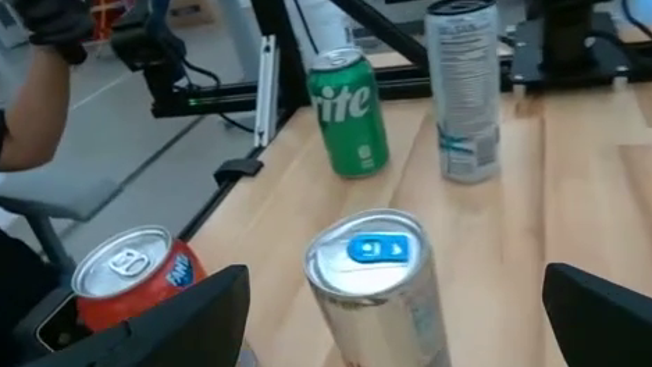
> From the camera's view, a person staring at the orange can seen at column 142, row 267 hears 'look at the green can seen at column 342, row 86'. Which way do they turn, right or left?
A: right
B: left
A
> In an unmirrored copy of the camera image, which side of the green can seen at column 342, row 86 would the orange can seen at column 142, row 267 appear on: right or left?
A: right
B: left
B
